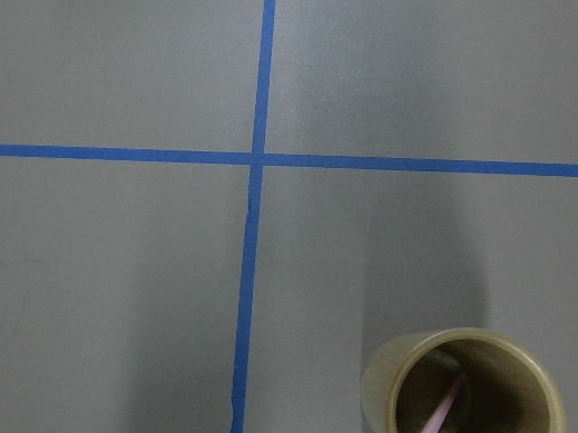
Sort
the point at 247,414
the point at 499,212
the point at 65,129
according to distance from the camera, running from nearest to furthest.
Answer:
the point at 247,414, the point at 499,212, the point at 65,129

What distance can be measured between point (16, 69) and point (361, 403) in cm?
38.8

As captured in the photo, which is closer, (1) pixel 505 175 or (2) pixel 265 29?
(1) pixel 505 175

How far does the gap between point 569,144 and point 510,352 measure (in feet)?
0.734

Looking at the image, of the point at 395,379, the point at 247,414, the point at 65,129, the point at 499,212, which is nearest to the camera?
the point at 395,379

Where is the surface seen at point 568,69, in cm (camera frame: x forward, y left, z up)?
(41.3, -22.6, 11.9)

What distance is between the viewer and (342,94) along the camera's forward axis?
417 millimetres

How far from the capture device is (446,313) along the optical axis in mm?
375

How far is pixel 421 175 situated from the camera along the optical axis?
0.399 metres

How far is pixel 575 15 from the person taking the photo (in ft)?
1.389

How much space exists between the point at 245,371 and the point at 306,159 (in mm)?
166

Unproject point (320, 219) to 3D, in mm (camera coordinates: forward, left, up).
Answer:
(394, -24, -2)

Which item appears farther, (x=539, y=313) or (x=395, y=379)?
(x=539, y=313)

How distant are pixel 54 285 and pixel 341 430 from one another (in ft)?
0.777

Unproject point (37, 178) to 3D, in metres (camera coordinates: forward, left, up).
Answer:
(0.412, 0.202, 0.030)

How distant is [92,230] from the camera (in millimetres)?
400

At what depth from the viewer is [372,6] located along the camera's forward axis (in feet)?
1.423

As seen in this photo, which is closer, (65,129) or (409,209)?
(409,209)

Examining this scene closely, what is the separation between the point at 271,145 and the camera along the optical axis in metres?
0.409

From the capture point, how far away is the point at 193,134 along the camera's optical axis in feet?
1.360

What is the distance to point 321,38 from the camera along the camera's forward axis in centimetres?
42.9

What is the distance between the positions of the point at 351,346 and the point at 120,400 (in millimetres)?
169

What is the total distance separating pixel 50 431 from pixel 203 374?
0.376 ft
